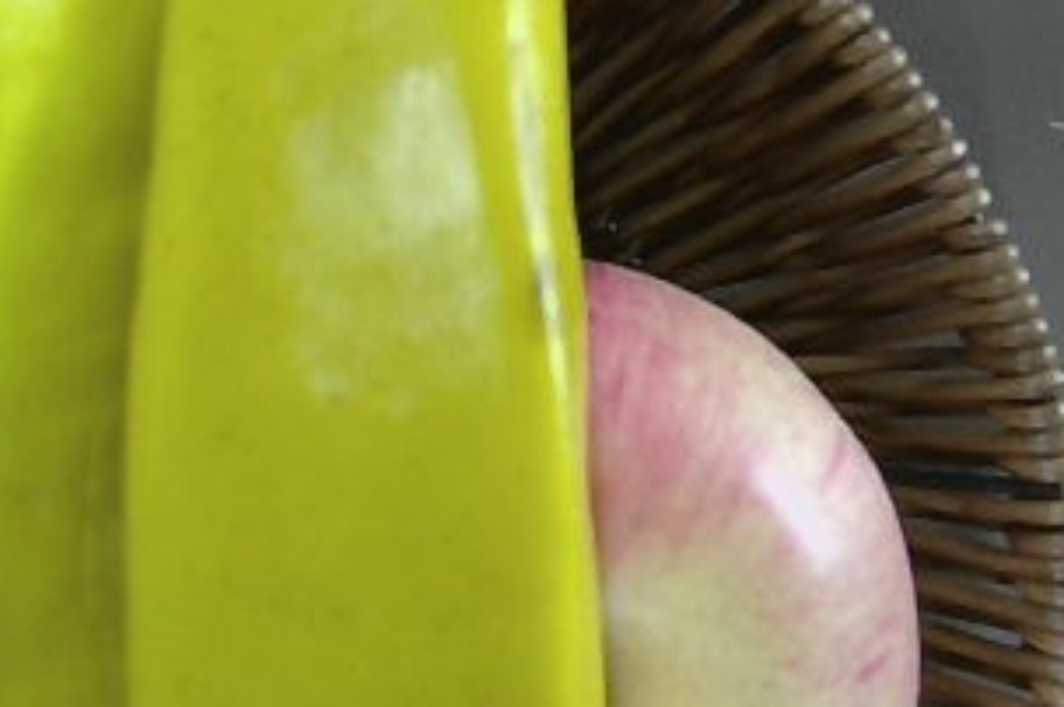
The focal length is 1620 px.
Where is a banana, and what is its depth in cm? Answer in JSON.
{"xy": [365, 670], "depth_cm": 12.0}
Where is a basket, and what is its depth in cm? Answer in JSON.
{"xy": [771, 162], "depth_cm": 20.7}
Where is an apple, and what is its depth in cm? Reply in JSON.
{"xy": [764, 659], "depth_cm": 15.9}
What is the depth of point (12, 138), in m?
0.136
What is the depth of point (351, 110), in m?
0.124
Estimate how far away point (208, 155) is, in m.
0.128
